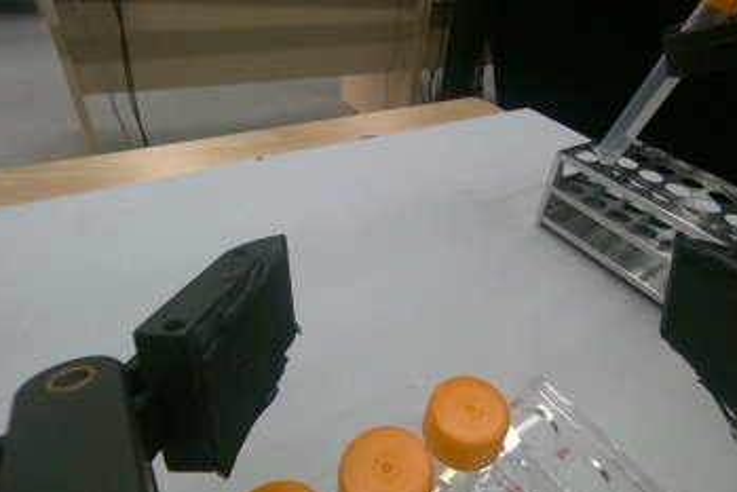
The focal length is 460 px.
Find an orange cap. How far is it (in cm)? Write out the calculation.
Location: (465, 414)
Edge pixels: (449, 465), (481, 380)
Size in pixels = sqrt((481 - 449)^2 + (465 - 380)^2) = 91 px
Physical size ≈ 2.2 cm
Depth = focal length * physical size / size in pixels = 460 * 2.2 / 91 = 11.1 cm
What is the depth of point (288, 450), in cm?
22.2
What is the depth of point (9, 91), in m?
2.009
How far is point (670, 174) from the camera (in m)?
0.371
